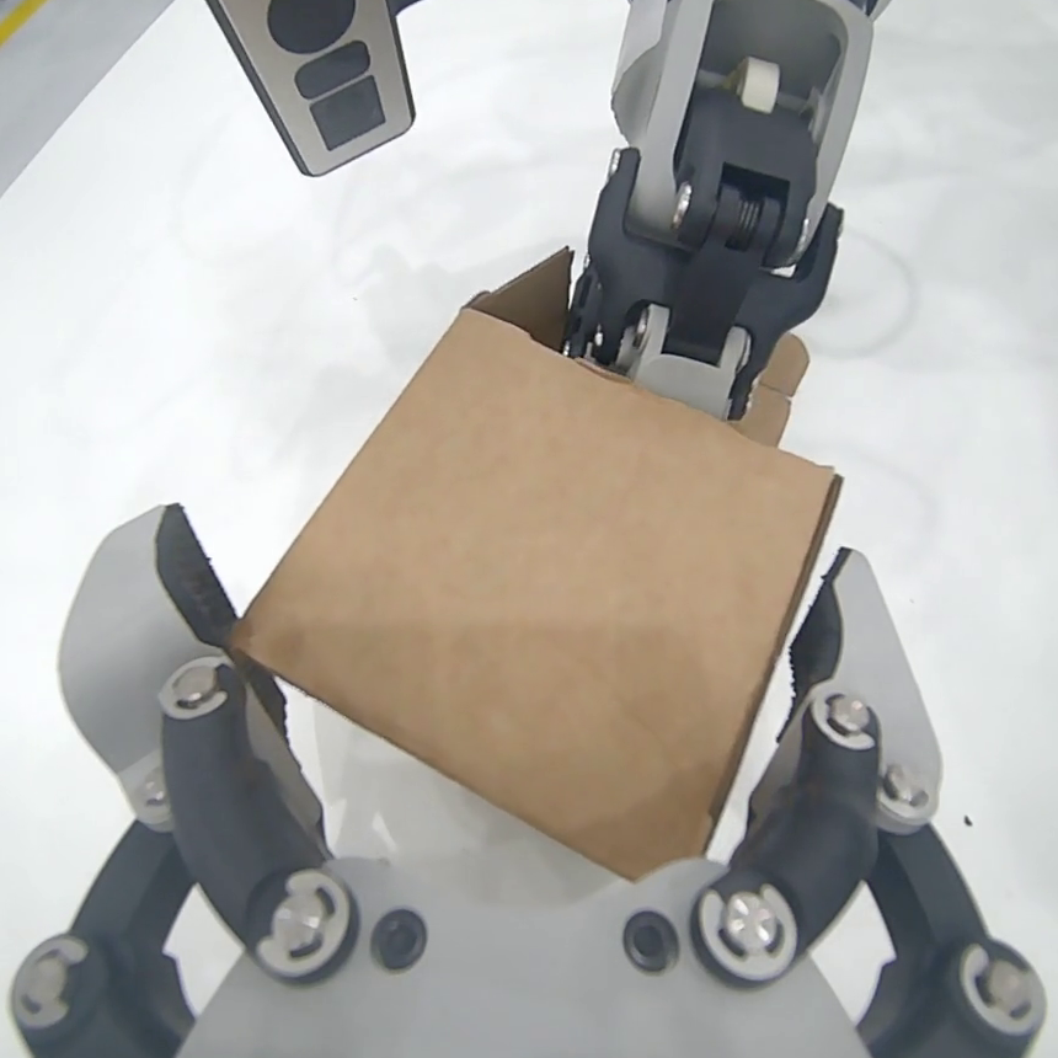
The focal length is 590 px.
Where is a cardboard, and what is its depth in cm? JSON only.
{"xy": [549, 581], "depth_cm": 9.7}
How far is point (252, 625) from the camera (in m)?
0.093
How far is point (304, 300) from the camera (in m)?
0.226
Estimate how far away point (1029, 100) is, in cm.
29.3
